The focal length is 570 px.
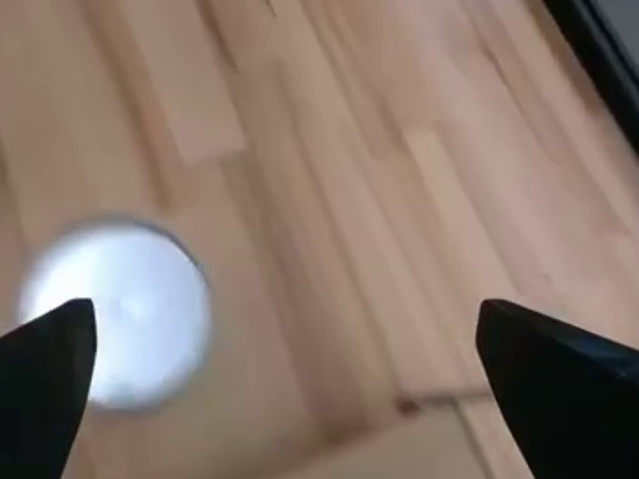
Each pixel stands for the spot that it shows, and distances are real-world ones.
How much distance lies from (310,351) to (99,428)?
115 mm

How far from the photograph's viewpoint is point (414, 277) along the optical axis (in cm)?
34.1

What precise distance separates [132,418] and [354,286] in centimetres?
13.8

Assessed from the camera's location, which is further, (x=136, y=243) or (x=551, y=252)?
(x=551, y=252)

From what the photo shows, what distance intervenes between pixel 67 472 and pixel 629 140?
1.333 ft

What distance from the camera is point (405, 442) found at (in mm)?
264

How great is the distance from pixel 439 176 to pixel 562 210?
0.084 metres

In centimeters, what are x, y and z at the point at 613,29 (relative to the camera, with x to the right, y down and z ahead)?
(20.5, -14.9, 42.6)

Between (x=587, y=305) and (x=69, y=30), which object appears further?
(x=587, y=305)

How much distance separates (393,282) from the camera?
33.6 centimetres

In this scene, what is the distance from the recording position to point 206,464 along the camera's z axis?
0.278 m

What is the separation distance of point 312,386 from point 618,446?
0.773ft

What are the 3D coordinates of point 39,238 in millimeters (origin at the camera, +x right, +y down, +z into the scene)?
(-149, 0, 286)

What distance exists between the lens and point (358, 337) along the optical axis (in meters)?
0.320

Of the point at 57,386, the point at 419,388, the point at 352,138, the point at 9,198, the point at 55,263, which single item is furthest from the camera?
the point at 352,138

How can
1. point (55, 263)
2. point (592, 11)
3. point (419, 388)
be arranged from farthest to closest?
1. point (592, 11)
2. point (419, 388)
3. point (55, 263)

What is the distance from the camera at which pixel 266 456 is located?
0.942 ft

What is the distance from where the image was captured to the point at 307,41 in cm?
37.1

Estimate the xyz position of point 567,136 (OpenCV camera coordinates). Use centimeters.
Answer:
(16.5, -7.0, 40.5)

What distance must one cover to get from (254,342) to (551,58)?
29.5 cm

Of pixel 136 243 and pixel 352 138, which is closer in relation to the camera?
pixel 136 243

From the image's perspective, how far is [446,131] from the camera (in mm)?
379

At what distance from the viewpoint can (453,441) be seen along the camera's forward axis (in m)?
0.271
